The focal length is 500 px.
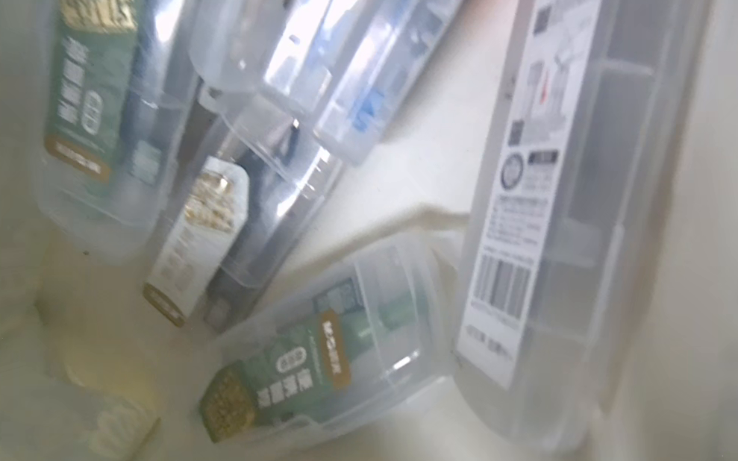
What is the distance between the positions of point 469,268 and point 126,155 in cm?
11.4

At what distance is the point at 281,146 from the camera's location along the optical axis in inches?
6.27

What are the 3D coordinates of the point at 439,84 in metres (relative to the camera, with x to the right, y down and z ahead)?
(0.020, -0.038, 0.146)

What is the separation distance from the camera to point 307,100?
0.480ft

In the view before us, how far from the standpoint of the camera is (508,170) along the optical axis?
0.409 feet

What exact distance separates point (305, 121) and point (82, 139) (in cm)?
7.4

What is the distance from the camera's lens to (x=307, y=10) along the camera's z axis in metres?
0.140

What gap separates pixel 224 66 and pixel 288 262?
65 mm

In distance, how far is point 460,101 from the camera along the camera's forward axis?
0.141 metres

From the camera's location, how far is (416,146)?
0.151m

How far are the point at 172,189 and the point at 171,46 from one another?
1.84 inches

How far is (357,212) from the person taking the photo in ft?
0.536

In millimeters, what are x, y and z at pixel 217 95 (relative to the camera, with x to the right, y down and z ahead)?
(-47, -39, 160)

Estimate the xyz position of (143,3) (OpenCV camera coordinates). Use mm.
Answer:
(-62, -58, 144)

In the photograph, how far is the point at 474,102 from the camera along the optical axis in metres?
0.137

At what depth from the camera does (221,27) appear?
0.471 ft
